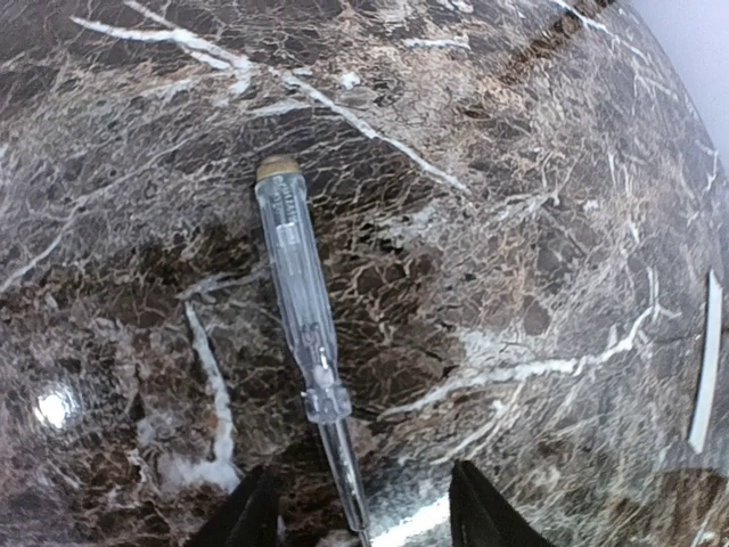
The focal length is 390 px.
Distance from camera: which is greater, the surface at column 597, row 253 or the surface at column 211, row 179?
The surface at column 597, row 253 is more distant.
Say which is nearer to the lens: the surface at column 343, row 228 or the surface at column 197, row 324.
It's the surface at column 197, row 324.
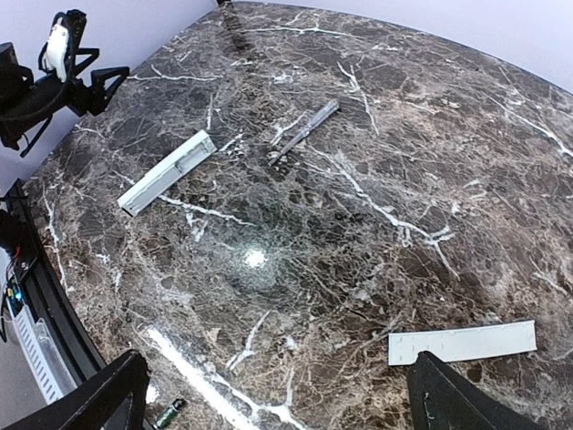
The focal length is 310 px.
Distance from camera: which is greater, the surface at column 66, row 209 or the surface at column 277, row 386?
The surface at column 66, row 209 is more distant.
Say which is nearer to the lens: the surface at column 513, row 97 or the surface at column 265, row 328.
It's the surface at column 265, row 328.
